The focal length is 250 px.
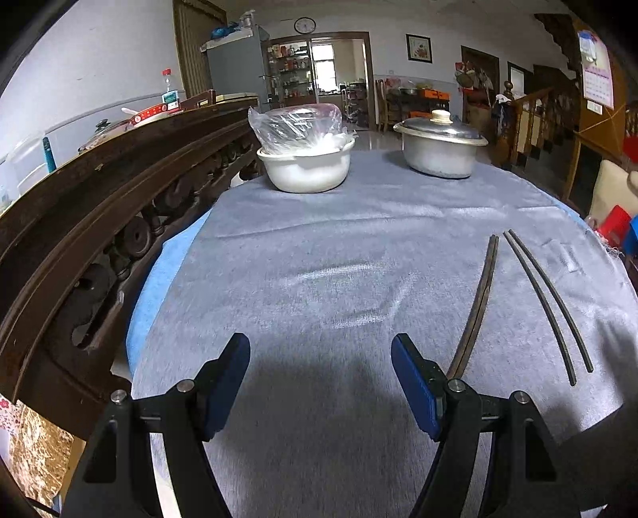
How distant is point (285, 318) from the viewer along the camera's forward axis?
221 millimetres

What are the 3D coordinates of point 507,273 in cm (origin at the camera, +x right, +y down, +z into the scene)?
(22.3, 0.0, 22.8)

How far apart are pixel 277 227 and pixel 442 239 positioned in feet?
0.746

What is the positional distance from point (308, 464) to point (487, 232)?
13.90 inches

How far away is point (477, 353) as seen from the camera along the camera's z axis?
16.8cm

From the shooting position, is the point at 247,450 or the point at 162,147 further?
the point at 162,147

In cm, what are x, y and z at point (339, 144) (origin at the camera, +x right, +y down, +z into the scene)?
(3.4, -21.3, 36.2)

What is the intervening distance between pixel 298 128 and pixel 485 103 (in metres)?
5.293

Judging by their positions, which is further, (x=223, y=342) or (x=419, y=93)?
(x=419, y=93)

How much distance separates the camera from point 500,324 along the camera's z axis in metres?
0.184

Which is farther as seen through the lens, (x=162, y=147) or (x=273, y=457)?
(x=162, y=147)

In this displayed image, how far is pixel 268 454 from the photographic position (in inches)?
5.21

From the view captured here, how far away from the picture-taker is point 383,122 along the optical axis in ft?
12.022

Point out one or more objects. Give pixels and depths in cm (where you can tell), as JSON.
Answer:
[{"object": "grey woven cloth", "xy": [319, 247], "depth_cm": 29.7}, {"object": "dark carved wooden sideboard", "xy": [100, 223]}, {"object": "lidded aluminium pot", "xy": [441, 154], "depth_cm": 40.6}, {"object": "white plastic bowl", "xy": [307, 169], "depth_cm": 37.6}]

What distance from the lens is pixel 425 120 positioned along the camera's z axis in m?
0.421

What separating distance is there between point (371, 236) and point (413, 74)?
187.46 inches

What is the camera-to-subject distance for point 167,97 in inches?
22.15

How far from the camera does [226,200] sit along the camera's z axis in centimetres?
43.9
